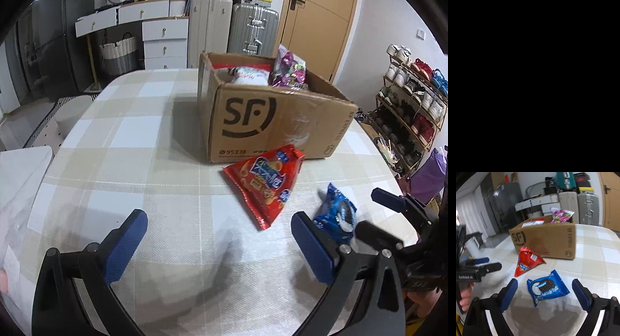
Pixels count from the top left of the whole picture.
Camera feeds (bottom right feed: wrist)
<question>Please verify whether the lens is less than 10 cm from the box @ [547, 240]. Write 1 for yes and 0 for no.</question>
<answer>0</answer>
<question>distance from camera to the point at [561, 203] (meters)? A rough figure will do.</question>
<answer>1.03 m</answer>
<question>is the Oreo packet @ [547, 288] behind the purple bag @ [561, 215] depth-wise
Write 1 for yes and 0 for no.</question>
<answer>0</answer>
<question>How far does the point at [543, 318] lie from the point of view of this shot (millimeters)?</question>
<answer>112 mm</answer>
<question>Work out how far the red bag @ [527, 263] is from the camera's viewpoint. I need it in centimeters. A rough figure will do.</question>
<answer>20 cm</answer>
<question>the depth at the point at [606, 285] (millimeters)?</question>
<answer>117 mm</answer>
